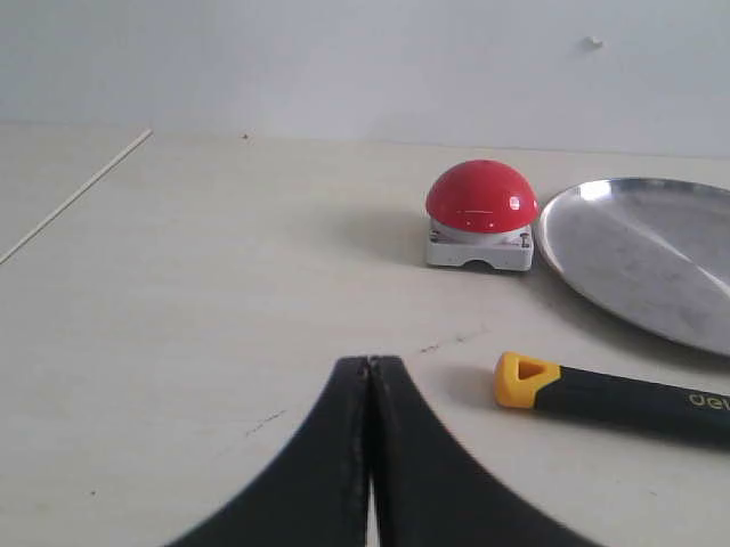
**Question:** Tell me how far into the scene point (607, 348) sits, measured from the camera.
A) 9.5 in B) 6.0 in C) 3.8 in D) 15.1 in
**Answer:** D)

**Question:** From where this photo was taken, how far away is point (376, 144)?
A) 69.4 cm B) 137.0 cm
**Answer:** A)

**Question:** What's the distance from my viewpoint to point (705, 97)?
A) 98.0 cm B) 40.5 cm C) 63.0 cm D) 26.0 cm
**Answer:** C)

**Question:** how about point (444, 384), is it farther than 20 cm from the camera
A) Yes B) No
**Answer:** A)

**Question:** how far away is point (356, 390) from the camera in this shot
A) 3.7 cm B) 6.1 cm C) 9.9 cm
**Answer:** C)

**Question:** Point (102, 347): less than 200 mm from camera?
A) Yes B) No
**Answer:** B)

